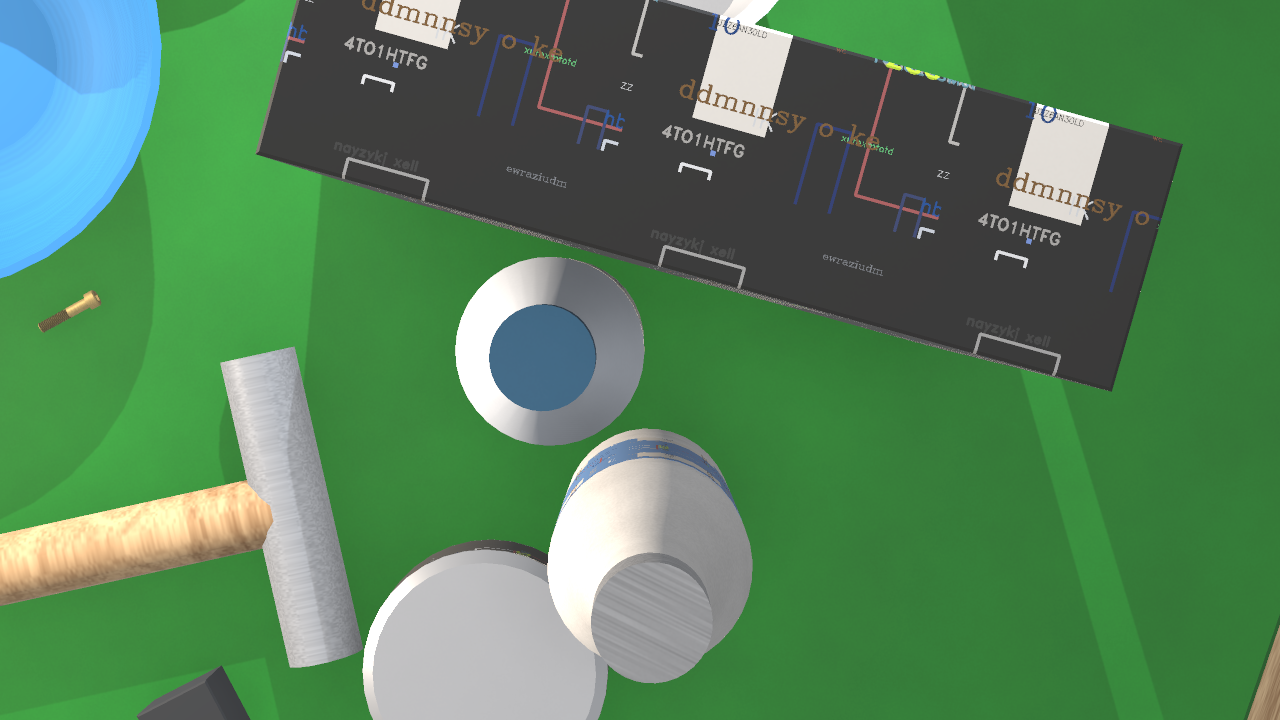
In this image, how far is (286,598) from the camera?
2.298 feet

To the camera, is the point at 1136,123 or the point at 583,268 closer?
the point at 583,268

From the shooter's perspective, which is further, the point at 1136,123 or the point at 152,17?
the point at 1136,123

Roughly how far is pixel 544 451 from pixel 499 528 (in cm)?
3.2

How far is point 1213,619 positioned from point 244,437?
0.353 metres

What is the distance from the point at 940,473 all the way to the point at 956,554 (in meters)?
0.030

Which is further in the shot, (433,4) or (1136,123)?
(1136,123)

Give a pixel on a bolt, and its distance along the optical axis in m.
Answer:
(71, 311), 0.716 m

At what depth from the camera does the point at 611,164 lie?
17.22 inches

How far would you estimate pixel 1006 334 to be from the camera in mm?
439

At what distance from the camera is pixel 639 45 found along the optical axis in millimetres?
436

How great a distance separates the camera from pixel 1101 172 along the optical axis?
437mm

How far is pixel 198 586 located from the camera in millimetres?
725

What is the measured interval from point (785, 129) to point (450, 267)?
0.986 feet

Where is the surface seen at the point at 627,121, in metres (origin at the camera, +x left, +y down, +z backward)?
(0.003, -0.052, -0.437)

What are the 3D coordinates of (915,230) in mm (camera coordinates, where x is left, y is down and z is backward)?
(-60, -28, -438)

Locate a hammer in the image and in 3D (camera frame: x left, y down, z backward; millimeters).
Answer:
[220,522], at (146, 57, -699)

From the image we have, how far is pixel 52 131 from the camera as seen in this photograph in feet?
2.340

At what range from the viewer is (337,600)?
2.307 feet
